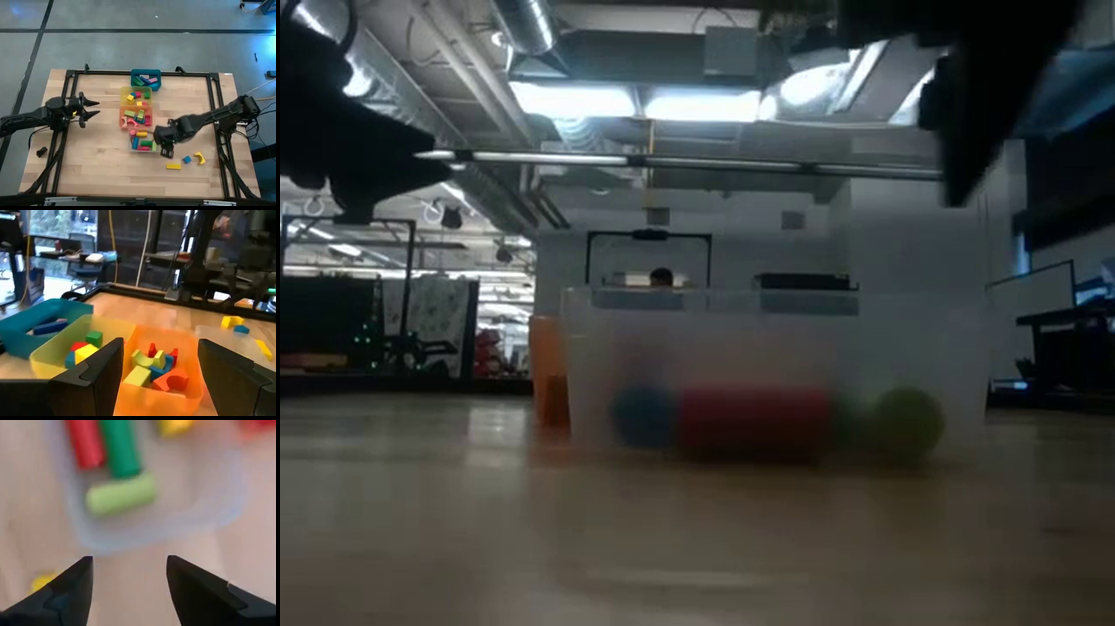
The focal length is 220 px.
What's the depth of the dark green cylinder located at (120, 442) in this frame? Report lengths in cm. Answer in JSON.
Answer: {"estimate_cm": 18.9}
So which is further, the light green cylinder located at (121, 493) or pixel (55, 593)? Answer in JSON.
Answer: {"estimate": "light green cylinder located at (121, 493)"}
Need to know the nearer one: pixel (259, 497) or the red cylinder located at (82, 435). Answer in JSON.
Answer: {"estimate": "red cylinder located at (82, 435)"}
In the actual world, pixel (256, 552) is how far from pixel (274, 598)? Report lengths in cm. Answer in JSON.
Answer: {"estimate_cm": 5.5}
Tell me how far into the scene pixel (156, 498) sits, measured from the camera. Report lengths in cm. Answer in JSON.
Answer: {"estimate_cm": 20.5}
